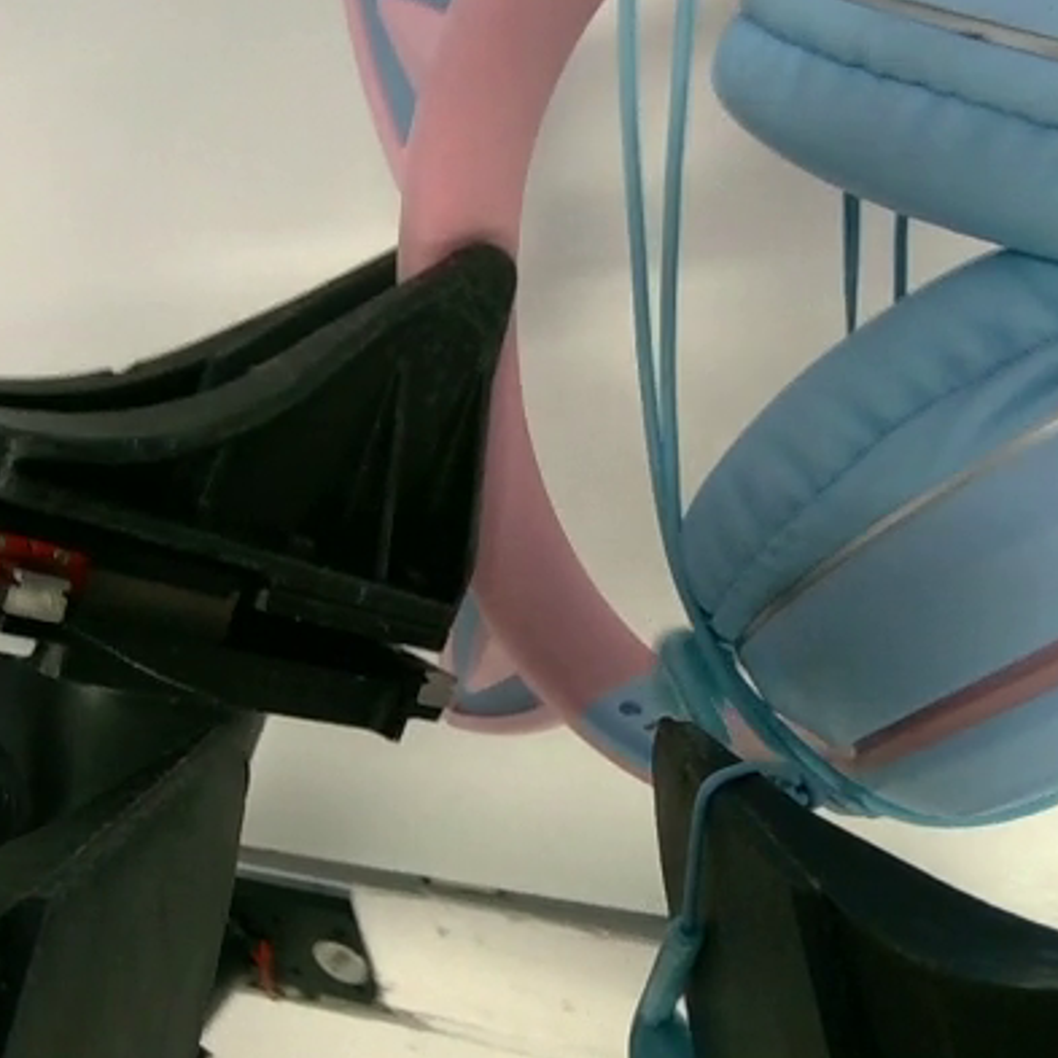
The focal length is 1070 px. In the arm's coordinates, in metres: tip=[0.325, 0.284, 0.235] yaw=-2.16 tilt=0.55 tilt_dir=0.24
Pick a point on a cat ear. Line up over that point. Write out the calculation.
Cat ear: pixel (399, 63)
Spot straight below the gripper: (755, 359)
Gap right in the image ≈ -0.060 m
Gap up in the image ≈ 0.081 m
Image right, in the arm's axes = (cos(yaw), sin(yaw)) = (cos(-2.16), sin(-2.16)) = (-0.556, -0.831)
Image up, in the arm's axes = (-sin(yaw), cos(yaw)) = (0.831, -0.556)
Move = gap right × image right + gap up × image up = -0.060 × (-0.556, -0.831) + 0.081 × (0.831, -0.556) = (0.101, 0.005) m
Target = tip + move = (0.325, 0.284) + (0.101, 0.005) = (0.426, 0.289) m
Distance to move = √(0.101² + 0.005²) = 0.101 m
Lined up before the move (within 0.02 m)? 0.101 ≥ 0.02, so no
